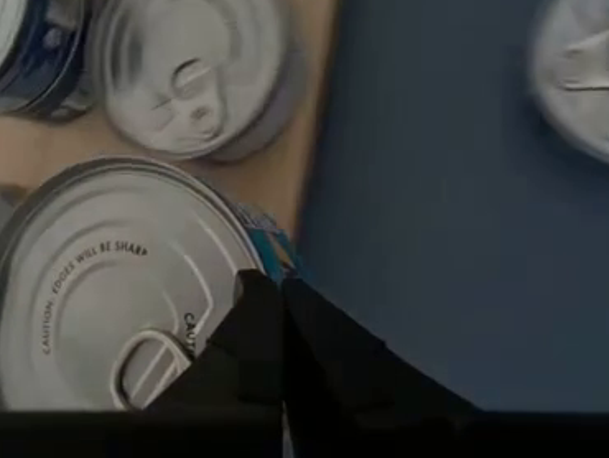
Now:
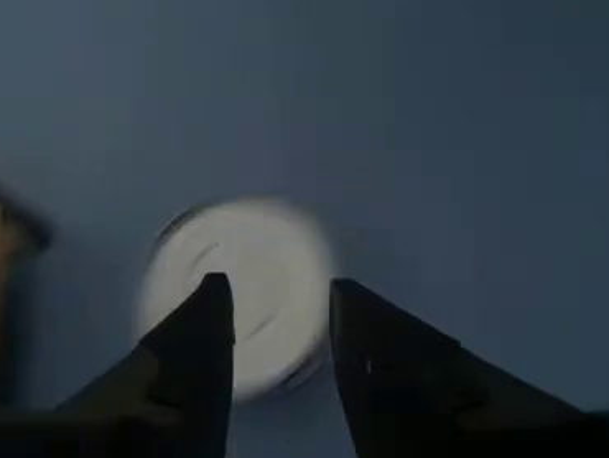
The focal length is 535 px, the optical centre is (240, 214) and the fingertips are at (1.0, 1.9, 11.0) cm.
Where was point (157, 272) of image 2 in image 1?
[571, 1]
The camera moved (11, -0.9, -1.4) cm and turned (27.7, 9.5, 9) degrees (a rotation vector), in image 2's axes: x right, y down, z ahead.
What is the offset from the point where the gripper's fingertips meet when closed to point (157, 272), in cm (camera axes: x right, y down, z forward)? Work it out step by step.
Match in image 1: (571, 1)
Lens distortion: small
Without the rotation = (571, 1) rotated by (-27.7, -9.5, -9) degrees = (426, 240)
Parallax in x = 426 - 157 = 269 px
Pixels from centre = 426 - 240 = 186 px
Depth = (focal length * move right - pixels from centre * move ahead) / parallax = (535 * 11 - 186 * (-1.4)) / 269 = (5885 - (-260.4)) / 269 = 6145.4 / 269 = 22.8 cm
Right of the camera = (x - centre x) * depth / focal length = (157 - 240) * 22.8 / 535 = -3.5 cm
Down from the camera = (y - centre y) * depth / focal length = (272 - 214) * 22.8 / 535 = 2.5 cm
From the fingertips = (right, down, depth) - fingertips = (-3.5, 2.5, 22.8) - (1.0, 1.9, 11.0) = (-4.5, 0.6, 11.8) cm
Would closing now pinch that exact spot? no
